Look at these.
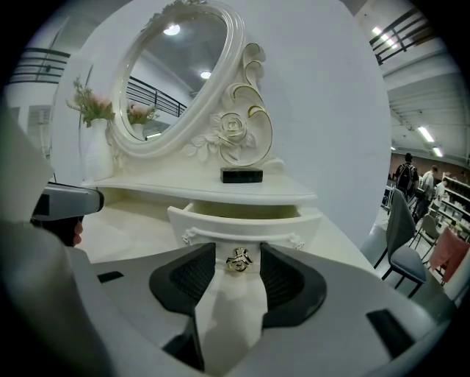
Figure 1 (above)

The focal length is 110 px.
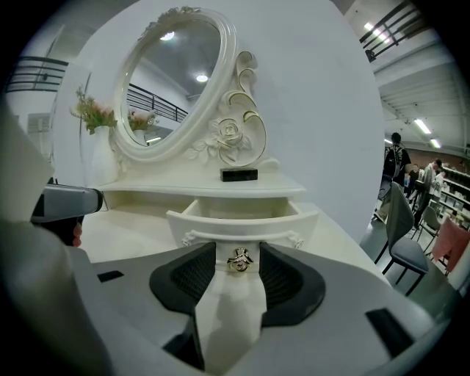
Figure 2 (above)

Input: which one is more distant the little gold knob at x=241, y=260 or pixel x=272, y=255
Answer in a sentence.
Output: Comparing pixel x=272, y=255 and the little gold knob at x=241, y=260, the more distant object is the little gold knob at x=241, y=260.
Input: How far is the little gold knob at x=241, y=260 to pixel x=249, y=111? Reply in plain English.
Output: Straight-line distance, the little gold knob at x=241, y=260 to pixel x=249, y=111: 27.7 cm.
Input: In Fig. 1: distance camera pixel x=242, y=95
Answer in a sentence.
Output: Pixel x=242, y=95 is at a depth of 19.1 cm.
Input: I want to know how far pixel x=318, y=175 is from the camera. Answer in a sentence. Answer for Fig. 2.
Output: The depth of pixel x=318, y=175 is 27.4 cm.
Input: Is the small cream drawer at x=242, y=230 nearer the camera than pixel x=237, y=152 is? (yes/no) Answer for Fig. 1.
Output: Yes
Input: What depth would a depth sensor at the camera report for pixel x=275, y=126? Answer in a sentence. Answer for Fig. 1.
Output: Pixel x=275, y=126 sits 23.0 cm from the camera.
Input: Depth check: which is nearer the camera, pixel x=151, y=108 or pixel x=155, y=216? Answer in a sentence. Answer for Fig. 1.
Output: Of pixel x=151, y=108 and pixel x=155, y=216, the one in front from the camera's view is pixel x=155, y=216.
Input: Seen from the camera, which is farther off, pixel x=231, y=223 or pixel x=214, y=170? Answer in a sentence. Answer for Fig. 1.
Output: Of pixel x=231, y=223 and pixel x=214, y=170, the one with the larger depth is pixel x=214, y=170.
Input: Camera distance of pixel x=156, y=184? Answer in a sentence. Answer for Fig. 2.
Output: Along the camera's viewing axis, pixel x=156, y=184 is 18.2 cm out.
